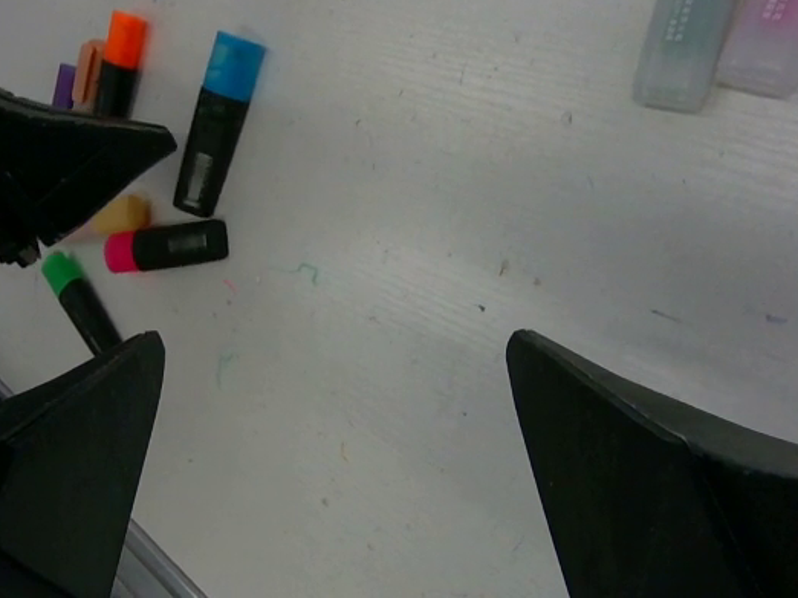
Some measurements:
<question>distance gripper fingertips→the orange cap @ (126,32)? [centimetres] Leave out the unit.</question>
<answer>31.4</answer>
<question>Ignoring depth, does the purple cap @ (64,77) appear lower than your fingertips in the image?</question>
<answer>no</answer>
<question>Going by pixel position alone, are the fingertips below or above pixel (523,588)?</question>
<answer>above</answer>
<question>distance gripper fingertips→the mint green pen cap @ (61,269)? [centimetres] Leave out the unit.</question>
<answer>36.1</answer>
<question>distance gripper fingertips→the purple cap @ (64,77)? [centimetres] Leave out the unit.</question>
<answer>36.8</answer>
